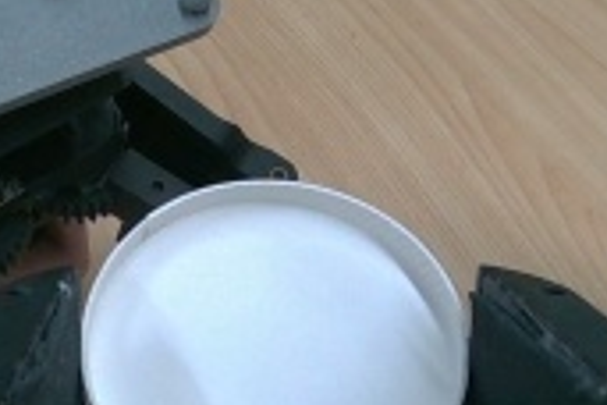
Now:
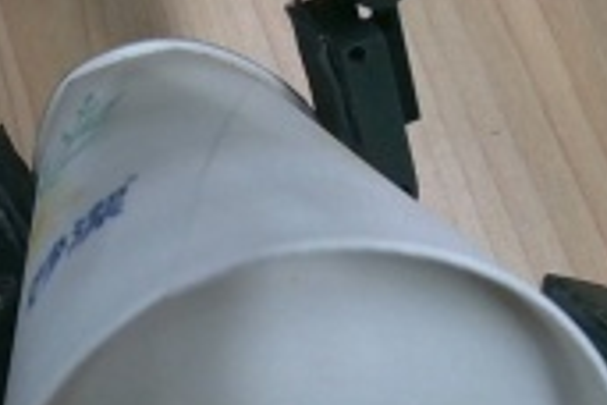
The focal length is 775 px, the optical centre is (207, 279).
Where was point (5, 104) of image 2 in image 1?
out of view
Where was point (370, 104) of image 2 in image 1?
out of view
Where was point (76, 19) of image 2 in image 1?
hidden
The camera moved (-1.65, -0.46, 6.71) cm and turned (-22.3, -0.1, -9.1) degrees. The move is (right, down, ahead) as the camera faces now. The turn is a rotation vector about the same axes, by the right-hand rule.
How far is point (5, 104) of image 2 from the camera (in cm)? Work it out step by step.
Same point in image 1: out of view, so can't triangulate
Depth by eye ≈ 20.5 cm
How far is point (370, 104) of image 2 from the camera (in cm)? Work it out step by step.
Same point in image 1: out of view, so can't triangulate
Depth by eye ≈ 12.0 cm
